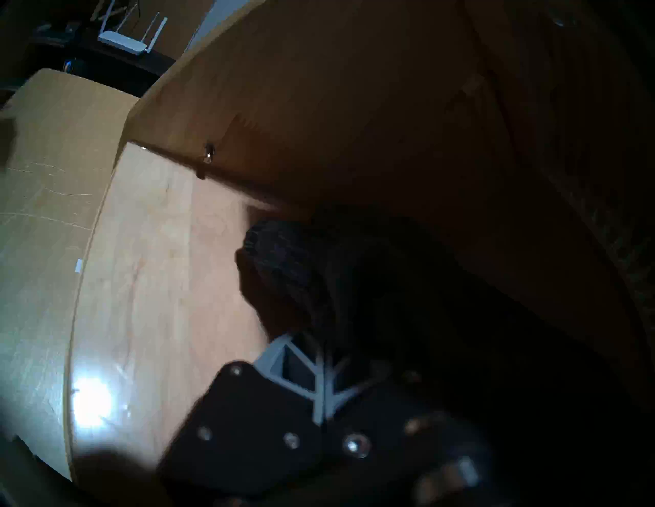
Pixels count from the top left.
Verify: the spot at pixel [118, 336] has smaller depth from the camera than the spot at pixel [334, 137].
yes
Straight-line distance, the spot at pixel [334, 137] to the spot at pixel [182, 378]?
approx. 14.3 centimetres
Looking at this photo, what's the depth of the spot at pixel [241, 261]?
approx. 11.4 centimetres
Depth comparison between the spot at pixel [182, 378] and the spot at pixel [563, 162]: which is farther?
the spot at pixel [563, 162]
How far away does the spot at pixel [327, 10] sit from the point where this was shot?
approx. 9.1 centimetres
